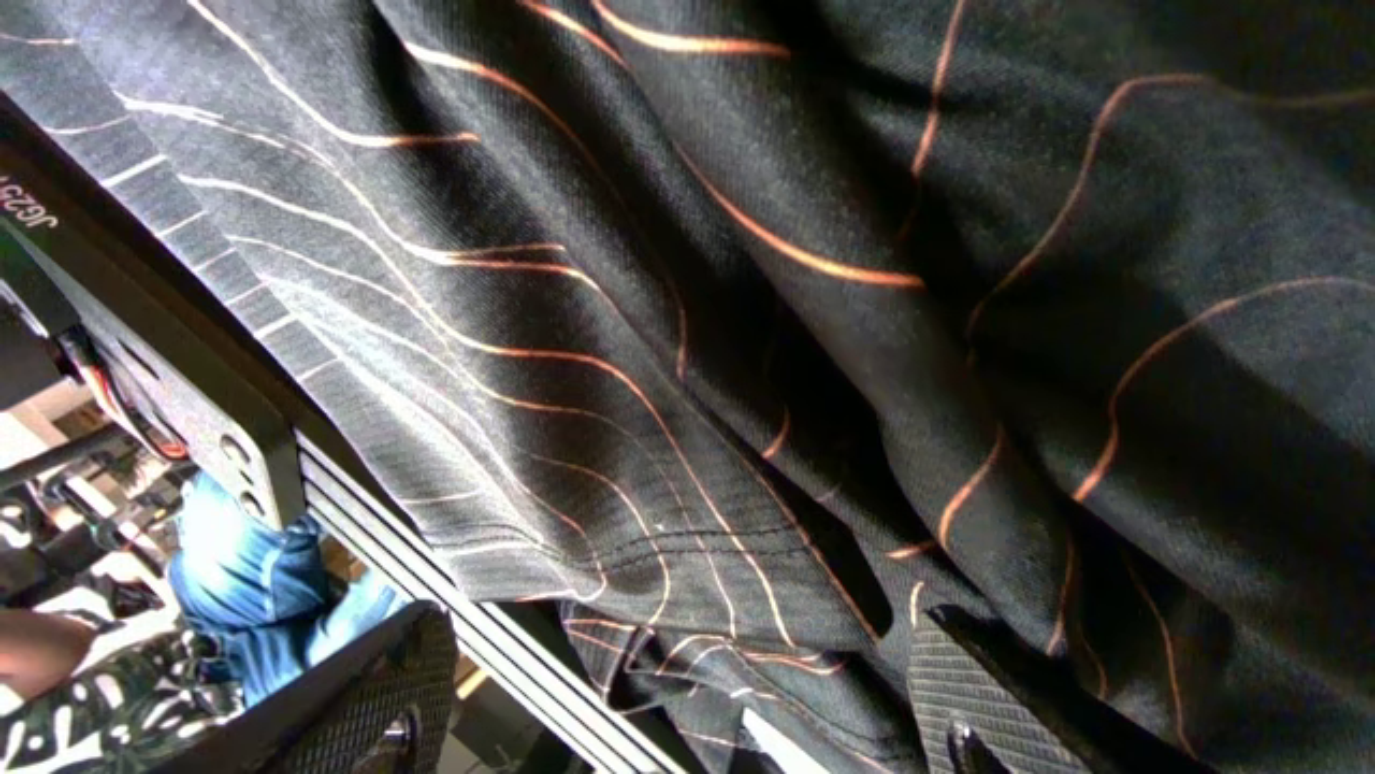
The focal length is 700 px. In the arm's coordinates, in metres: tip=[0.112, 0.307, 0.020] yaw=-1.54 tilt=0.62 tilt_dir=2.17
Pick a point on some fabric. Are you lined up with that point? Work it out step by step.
Fabric: pixel (819, 312)
Where the gripper would land, going straight down: (711, 591)
Offset right in the image ≈ 0.009 m
Offset up in the image ≈ 0.054 m
Image right, in the arm's axes = (cos(yaw), sin(yaw)) = (cos(-1.54), sin(-1.54)) = (0.031, -1.000)
Image up, in the arm's axes = (-sin(yaw), cos(yaw)) = (1.000, 0.031)
Move = offset right * image right + offset up * image up = 0.009 * (0.031, -1.000) + 0.054 * (1.000, 0.031) = (0.054, -0.007) m
Target = tip + move = (0.112, 0.307) + (0.054, -0.007) = (0.166, 0.300) m
Distance to move = sqrt(0.054^2 + (-0.007)^2) = 0.054 m
Lined up (within 0.02 m)? 0.054 >= 0.02, so no
